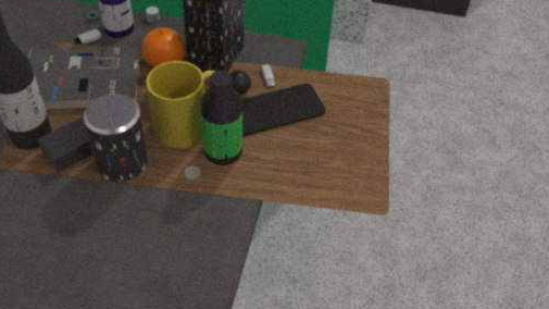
I want to know how far the box at (214, 13) is from the camera. I need it in inches. Reply in plain English. Answer: That's 38.5 inches.
Find the distance between the can at (116, 137) and pixel (49, 62). I need it in inches. Reply in plain English. Answer: About 11.1 inches, straight-line.
Depth estimate for the mug at (179, 113), please. I need it in inches. Reply in plain English. Answer: Estimated at 36.3 inches.
Report the point-to-point distance between pixel (130, 101) and the bottle at (222, 121). I need it in inches. Reply in plain English. Answer: Approximately 5.0 inches.
From the box at (214, 13), how far is the mug at (179, 113)? I need it in inches. Reply in plain English. Answer: Just about 6.7 inches.
What is the depth value of the can at (116, 137)? I need it in inches. Reply in plain English. Answer: About 33.8 inches from the camera.
